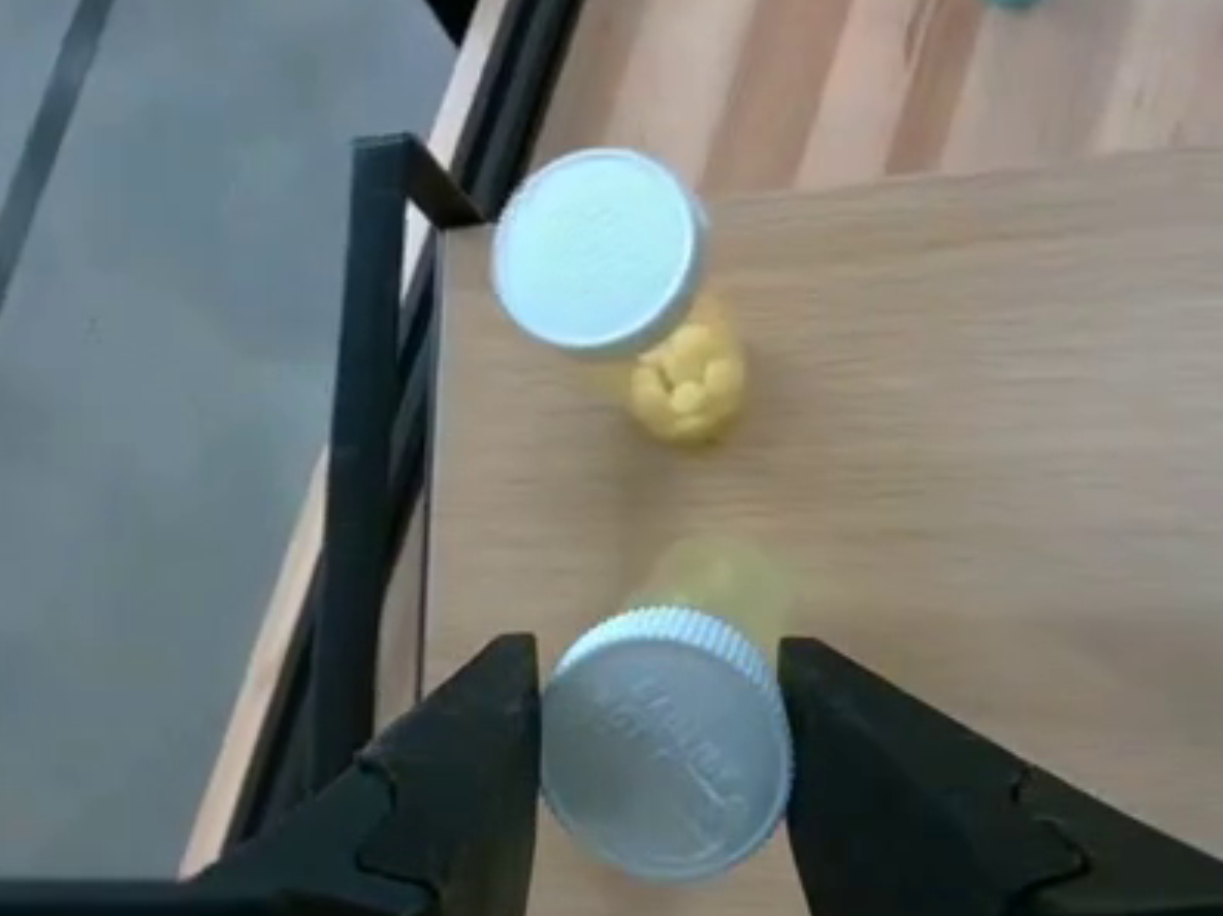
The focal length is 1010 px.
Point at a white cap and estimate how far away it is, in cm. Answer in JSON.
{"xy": [670, 756], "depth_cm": 9.6}
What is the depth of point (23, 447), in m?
1.544
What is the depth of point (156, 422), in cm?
146.8
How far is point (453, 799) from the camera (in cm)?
6.8
